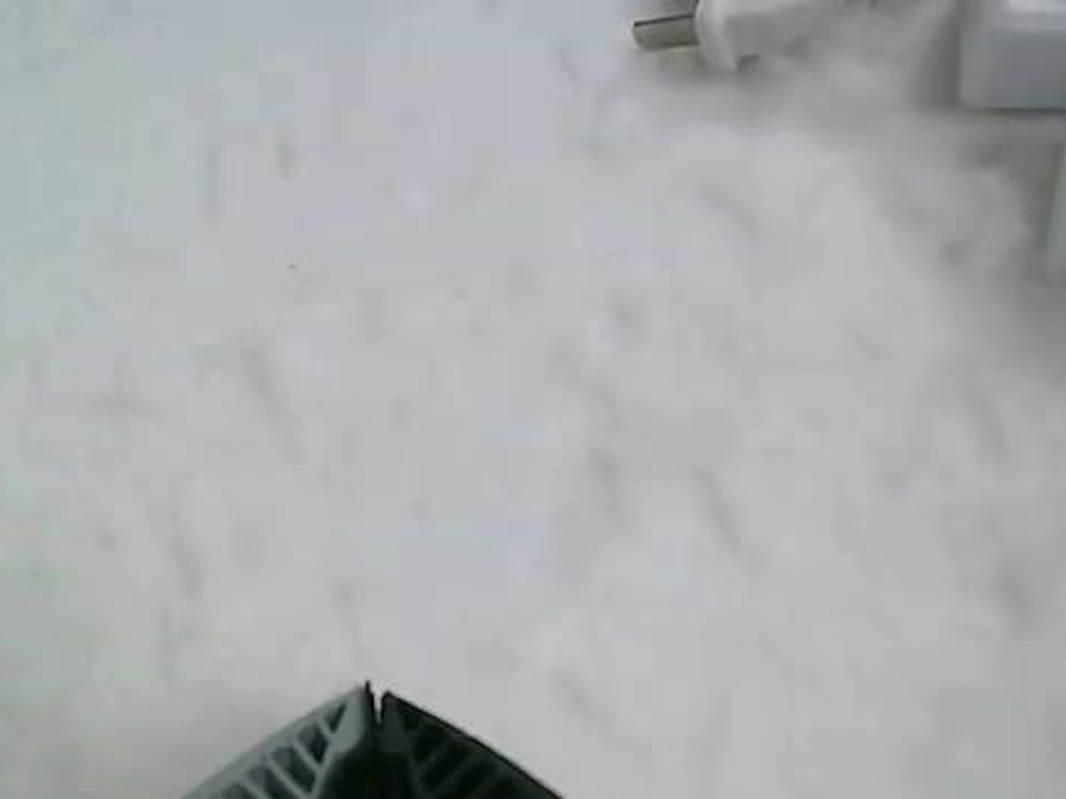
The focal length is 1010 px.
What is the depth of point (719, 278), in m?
0.168
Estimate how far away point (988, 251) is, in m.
0.159
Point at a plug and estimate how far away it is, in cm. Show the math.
Pixel: (733, 32)
Edges: (634, 35), (807, 35)
Apparent size = 807 - 634 = 173 px
Real size ≈ 3.0 cm
Distance from the camera = focal length * real size / apparent size = 1010 * 3.0 / 173 = 17.5 cm
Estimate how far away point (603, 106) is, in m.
0.185
